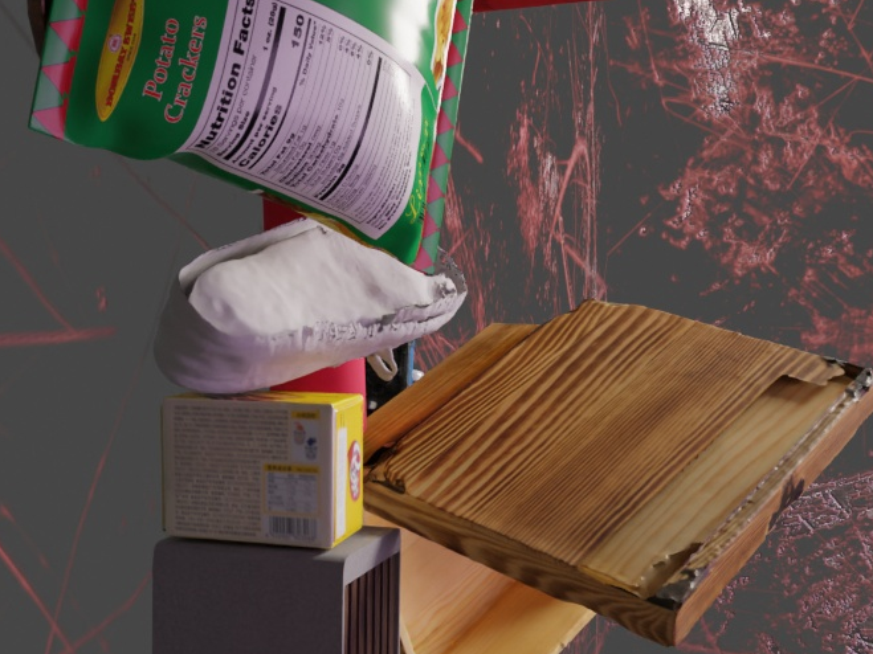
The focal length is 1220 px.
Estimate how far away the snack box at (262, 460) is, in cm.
70.6
